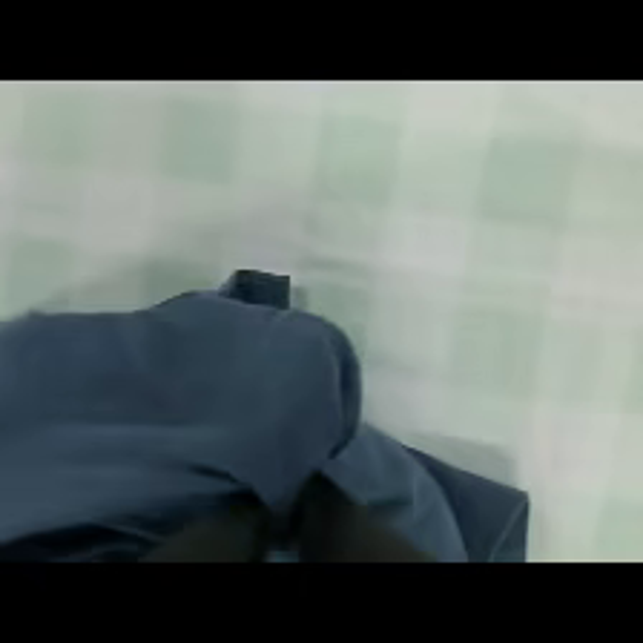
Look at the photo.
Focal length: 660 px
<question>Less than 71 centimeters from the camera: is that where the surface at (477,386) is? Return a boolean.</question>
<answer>true</answer>
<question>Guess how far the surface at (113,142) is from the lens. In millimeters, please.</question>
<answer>~358 millimeters</answer>
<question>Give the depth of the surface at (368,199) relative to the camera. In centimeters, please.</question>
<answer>~33.4 centimeters</answer>
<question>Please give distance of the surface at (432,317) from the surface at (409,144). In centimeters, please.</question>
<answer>~8.7 centimeters</answer>
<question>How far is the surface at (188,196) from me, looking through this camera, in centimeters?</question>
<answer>~35.3 centimeters</answer>
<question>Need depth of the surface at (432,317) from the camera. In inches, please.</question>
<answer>~13.1 inches</answer>
